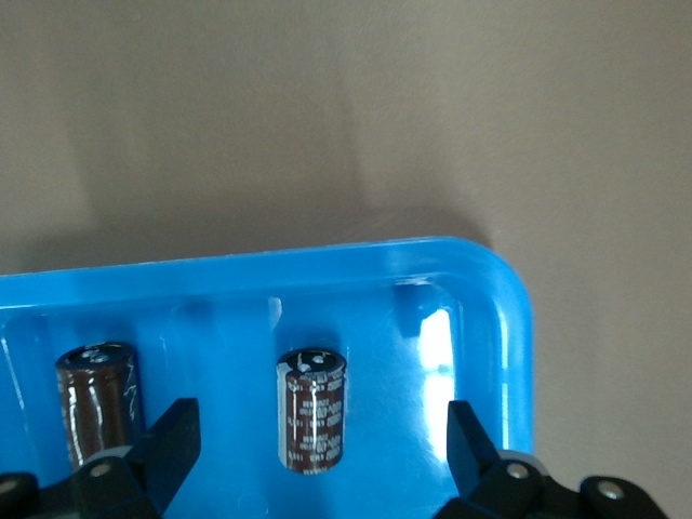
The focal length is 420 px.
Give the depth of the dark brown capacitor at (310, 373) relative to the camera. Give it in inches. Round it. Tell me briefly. Roughly 7 inches from the viewpoint.
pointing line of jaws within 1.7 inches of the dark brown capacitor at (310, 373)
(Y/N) Y
